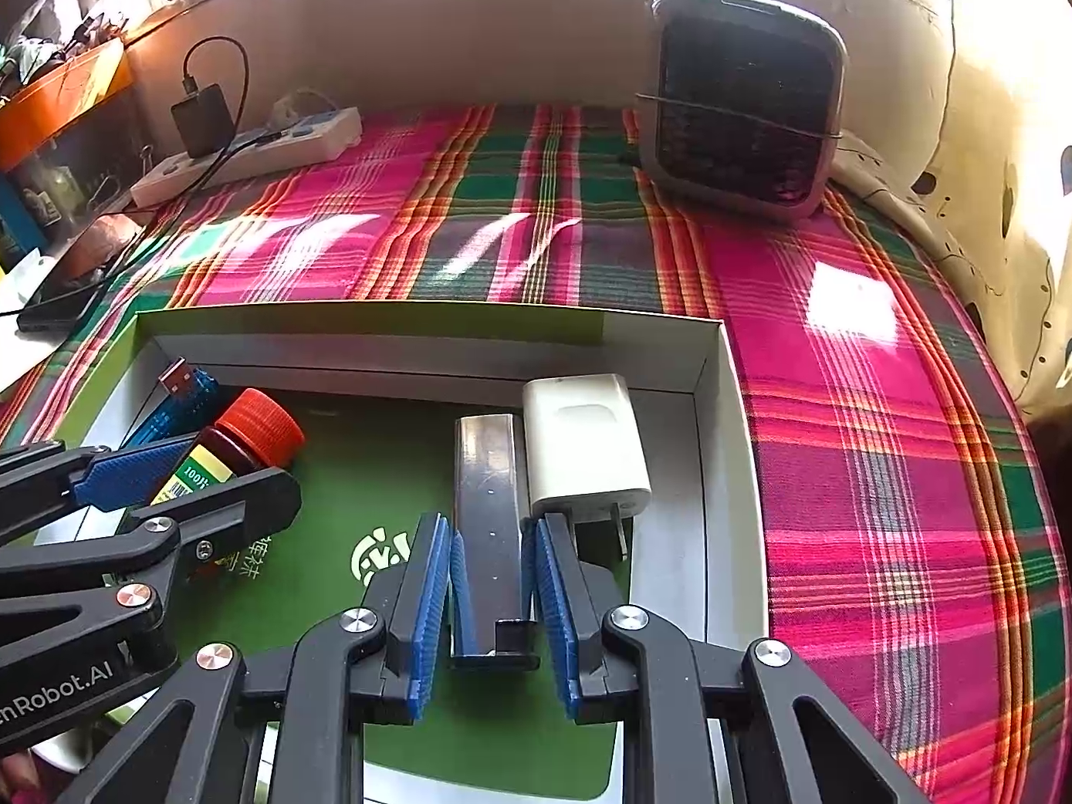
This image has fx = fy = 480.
> If a ripple spread out evenly in all directions from the camera, which object would it pass first, the white charger or the power strip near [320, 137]?
the white charger
> If the white charger is to end up where the power strip is now, must it go left or right in the camera view?
left
> If the power strip were pushed directly toward the centre of the photo, which way would it move in the image, right or left?
right
> In a y-up frame laid over the photo, is the y component of the offset vector from the power strip toward the white charger negative or positive?
negative
